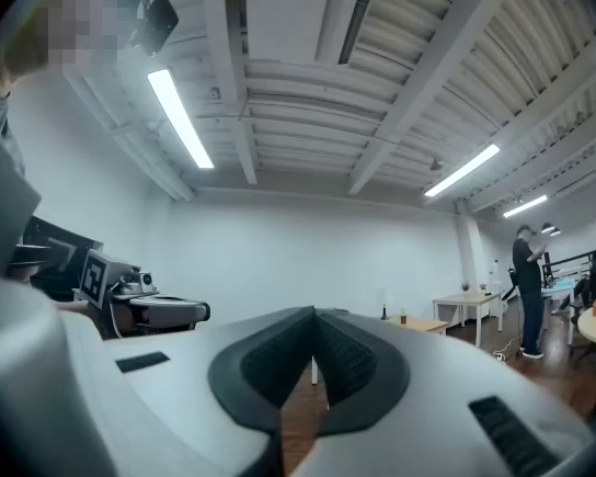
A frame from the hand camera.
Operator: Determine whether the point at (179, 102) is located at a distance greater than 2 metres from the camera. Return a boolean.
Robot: false
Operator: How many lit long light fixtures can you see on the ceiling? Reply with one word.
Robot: Three
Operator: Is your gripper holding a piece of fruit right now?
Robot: No, there is no fruit in my gripper.
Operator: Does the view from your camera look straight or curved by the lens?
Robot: It looks curved, with the wide-angle lens bending the ceiling beams and walls.
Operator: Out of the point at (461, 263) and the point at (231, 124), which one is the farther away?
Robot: point at (461, 263)
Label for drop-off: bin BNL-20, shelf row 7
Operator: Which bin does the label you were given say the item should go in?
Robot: The label says it should go in bin BNL-20.
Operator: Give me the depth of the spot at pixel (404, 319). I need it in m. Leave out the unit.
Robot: 1.40
